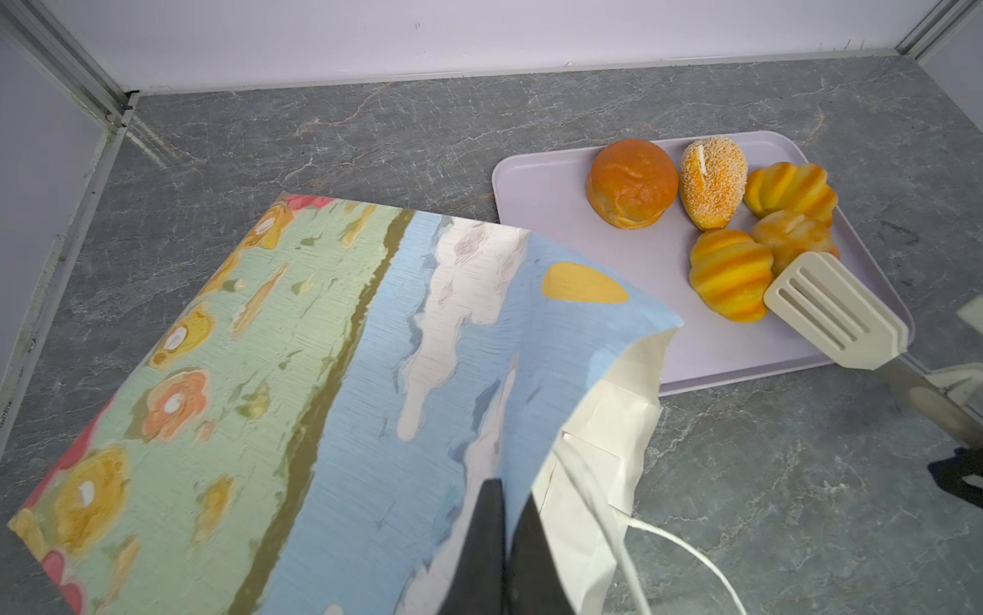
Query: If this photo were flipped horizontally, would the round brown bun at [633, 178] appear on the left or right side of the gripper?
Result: Left
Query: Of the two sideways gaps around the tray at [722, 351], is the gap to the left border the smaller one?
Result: No
